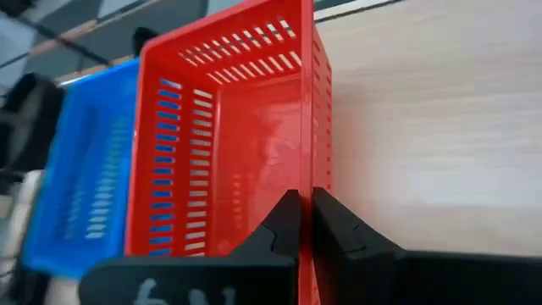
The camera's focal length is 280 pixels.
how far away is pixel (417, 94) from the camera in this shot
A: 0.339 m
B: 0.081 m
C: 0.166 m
C

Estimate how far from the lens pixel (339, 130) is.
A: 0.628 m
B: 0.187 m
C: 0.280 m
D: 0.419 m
B

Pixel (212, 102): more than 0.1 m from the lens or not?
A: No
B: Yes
B

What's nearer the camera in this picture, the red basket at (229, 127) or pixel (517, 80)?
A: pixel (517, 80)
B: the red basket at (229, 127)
A

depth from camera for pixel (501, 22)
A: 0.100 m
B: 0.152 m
B

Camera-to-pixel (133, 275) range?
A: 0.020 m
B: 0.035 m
B

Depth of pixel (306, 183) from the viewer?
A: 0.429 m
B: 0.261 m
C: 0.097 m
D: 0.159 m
C

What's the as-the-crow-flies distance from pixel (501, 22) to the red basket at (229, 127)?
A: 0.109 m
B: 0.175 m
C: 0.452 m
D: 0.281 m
B

